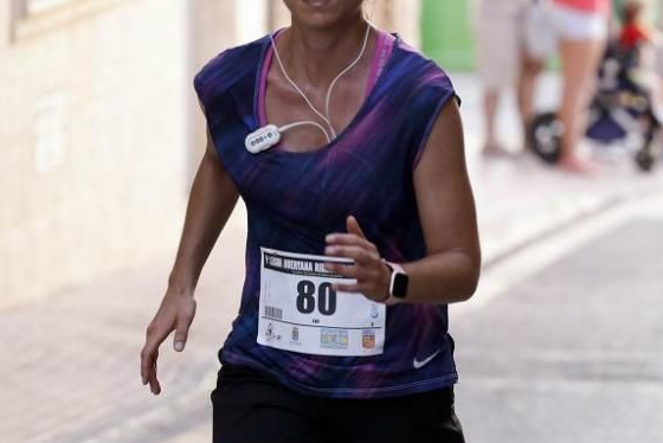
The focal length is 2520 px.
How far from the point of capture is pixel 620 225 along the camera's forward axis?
49.1ft

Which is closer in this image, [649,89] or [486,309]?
[486,309]

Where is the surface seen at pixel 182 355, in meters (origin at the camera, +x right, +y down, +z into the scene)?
(-0.60, 0.54, 10.19)

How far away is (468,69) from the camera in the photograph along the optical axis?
24.2 meters

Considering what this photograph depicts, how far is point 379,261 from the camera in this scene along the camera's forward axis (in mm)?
4463

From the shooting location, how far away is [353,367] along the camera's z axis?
15.9 ft

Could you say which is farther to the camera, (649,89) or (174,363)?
(649,89)

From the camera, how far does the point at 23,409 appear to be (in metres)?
9.01

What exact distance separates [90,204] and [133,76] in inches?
36.0

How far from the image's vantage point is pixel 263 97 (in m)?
4.88

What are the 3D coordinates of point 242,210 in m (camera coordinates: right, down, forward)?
(-0.53, -0.07, 15.04)

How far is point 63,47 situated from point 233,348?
23.5 feet

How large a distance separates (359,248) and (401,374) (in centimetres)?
51

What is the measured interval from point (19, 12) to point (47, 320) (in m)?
1.42

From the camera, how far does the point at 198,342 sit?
34.7 ft

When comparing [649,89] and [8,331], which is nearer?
[8,331]

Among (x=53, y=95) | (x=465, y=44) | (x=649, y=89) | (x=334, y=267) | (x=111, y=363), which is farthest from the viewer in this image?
(x=465, y=44)

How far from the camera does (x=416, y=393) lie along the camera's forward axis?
488cm

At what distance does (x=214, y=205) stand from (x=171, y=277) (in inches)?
7.2

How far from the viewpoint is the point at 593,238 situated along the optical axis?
14426 mm

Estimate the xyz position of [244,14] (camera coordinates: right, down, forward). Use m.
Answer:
(-0.52, -1.23, 15.03)

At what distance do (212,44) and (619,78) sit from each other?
3.33 m

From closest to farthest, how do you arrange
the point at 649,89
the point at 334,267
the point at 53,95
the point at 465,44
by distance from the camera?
the point at 334,267 < the point at 53,95 < the point at 649,89 < the point at 465,44
